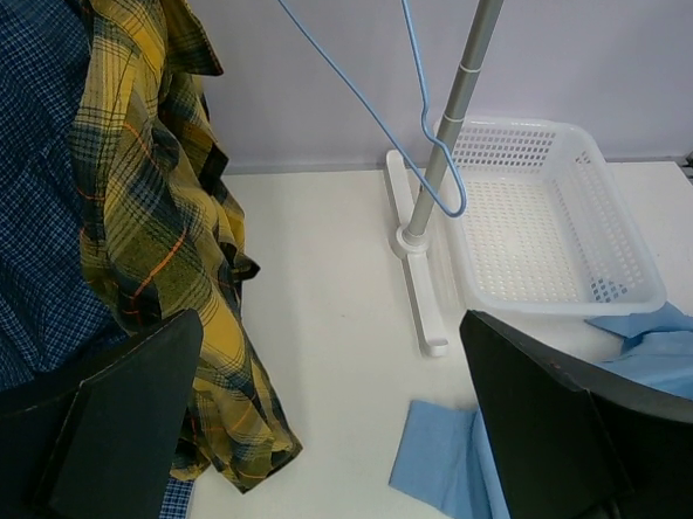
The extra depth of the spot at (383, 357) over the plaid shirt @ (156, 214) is 14.5 in.
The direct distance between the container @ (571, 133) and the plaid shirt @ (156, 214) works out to 28.4 in.
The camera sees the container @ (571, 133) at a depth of 29.6 in.
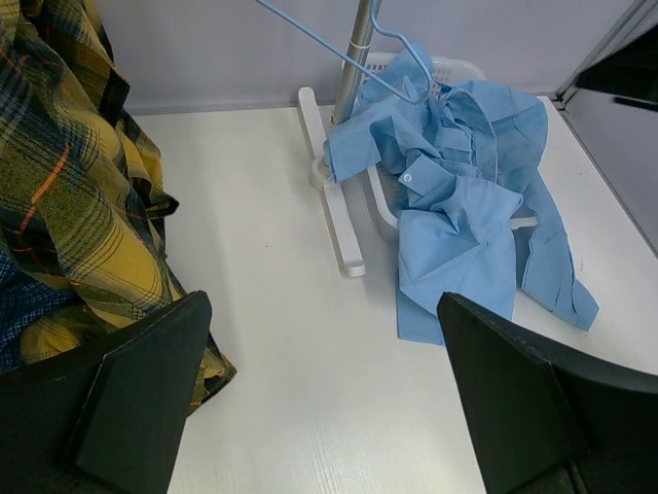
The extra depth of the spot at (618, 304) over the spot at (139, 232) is 15.1 in.
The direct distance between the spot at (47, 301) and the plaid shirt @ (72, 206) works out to 11.8 in.
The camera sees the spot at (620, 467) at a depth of 2.4 in.
